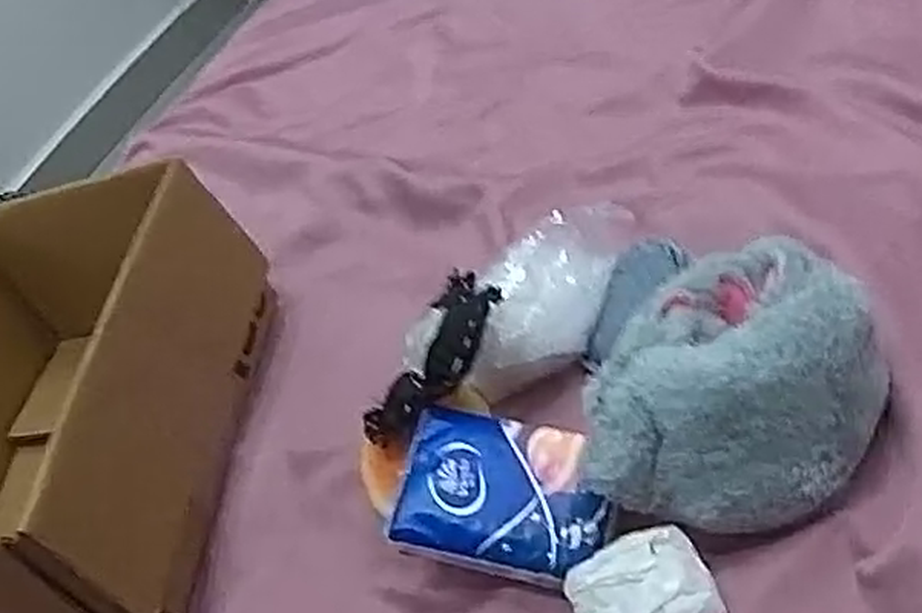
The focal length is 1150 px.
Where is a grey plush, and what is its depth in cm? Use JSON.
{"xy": [718, 428], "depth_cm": 32.8}
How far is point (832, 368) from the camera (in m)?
0.33
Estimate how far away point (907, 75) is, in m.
0.48
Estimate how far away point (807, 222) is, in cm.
42.8
